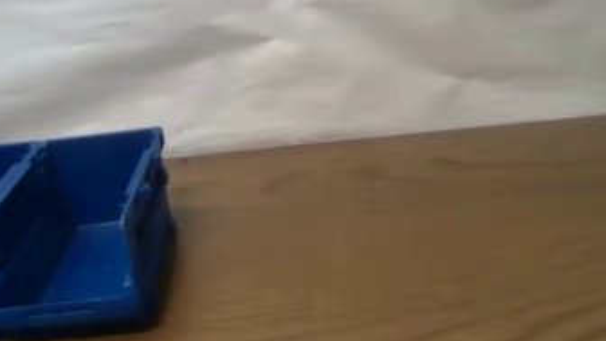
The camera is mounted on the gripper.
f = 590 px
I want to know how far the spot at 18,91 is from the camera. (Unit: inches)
22.9 in

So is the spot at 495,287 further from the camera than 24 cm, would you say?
yes

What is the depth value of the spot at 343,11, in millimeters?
571 mm

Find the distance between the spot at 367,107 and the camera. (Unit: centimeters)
61.5 cm

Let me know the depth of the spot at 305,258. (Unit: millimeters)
439 mm

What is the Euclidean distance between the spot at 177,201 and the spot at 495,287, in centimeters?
29.0 cm

